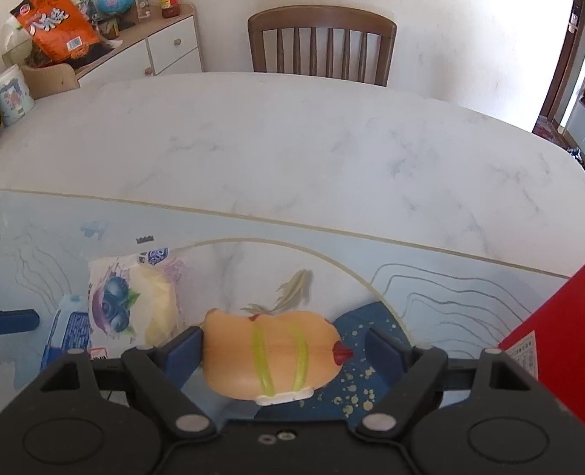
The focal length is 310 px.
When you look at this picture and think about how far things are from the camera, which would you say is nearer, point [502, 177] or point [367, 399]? point [367, 399]
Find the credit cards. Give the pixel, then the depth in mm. not in this picture
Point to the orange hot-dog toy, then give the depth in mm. [271, 357], 135 mm
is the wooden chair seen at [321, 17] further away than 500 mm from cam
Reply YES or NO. YES
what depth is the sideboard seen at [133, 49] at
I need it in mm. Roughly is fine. around 666 mm
